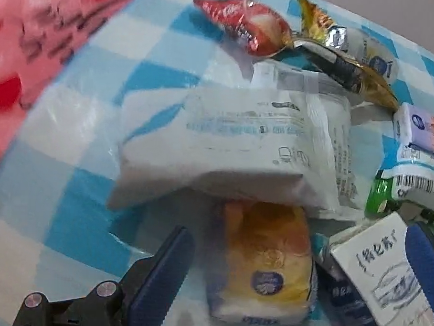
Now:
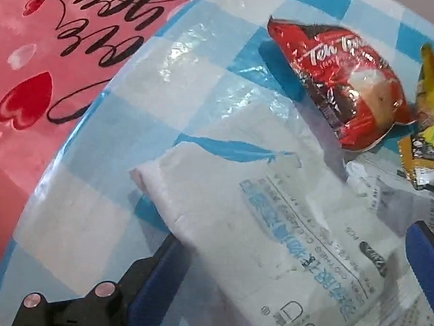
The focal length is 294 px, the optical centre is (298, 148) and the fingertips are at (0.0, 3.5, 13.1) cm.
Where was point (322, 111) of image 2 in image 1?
[234, 40]
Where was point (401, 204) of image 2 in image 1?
[294, 78]
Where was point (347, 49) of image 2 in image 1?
[246, 6]
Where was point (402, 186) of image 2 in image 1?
[295, 71]
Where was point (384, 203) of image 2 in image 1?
[281, 78]
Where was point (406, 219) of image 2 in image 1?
[300, 84]
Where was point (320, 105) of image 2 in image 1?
[233, 37]
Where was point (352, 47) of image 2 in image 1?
[250, 5]
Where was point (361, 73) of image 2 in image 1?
[257, 17]
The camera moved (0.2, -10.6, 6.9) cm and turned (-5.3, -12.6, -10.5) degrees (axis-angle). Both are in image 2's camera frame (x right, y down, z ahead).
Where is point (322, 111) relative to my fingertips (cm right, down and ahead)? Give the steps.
Same point in image 1: (234, 40)
Lens distortion: too large to triangulate
Estimated depth ≈ 18.3 cm
Right of the camera = (x - centre x) * depth / focal length = (322 - 298) * 18.3 / 294 = 1.5 cm
Down from the camera = (y - centre y) * depth / focal length = (111 - 148) * 18.3 / 294 = -2.3 cm
Offset = (right, down, depth) - fingertips = (1.5, -2.3, 18.3) - (0.0, 3.5, 13.1) = (1.5, -5.8, 5.2) cm
Between the fingers? no
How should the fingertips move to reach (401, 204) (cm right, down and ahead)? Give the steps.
Same point in image 1: (294, 78)
Lens distortion: small
With the camera's turn undone = (294, 78) rotated by (5.3, 12.6, 10.5) degrees = (376, 53)
Parallax in y = 53 - 204 = -151 px
Pixels from centre = 53 - 148 = -95 px
Depth = (focal length * move down - pixels from centre * move ahead) / parallax = (294 * (-10.6) - (-95) * 6.9) / (-151) = (-3116.4 - (-655.5)) / (-151) = -2460.9 / (-151) = 16.3 cm
Right of the camera ≈ 6.0 cm
Down from the camera ≈ 3.3 cm
Offset = (right, down, depth) - fingertips = (6.0, 3.3, 16.3) - (0.0, 3.5, 13.1) = (6.0, -0.2, 3.2) cm
Between the fingers? no
